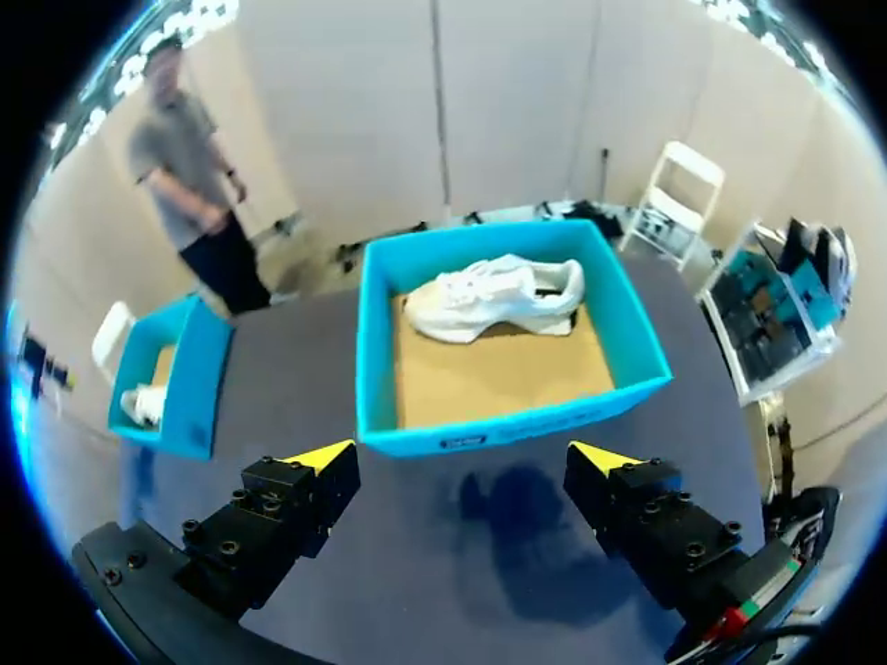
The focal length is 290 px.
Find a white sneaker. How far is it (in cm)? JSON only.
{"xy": [534, 297], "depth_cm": 40.6}
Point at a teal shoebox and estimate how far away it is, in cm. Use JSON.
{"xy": [405, 262], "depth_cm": 47.0}
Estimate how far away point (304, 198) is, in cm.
125.3
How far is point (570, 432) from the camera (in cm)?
40.6
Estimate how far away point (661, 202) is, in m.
1.33
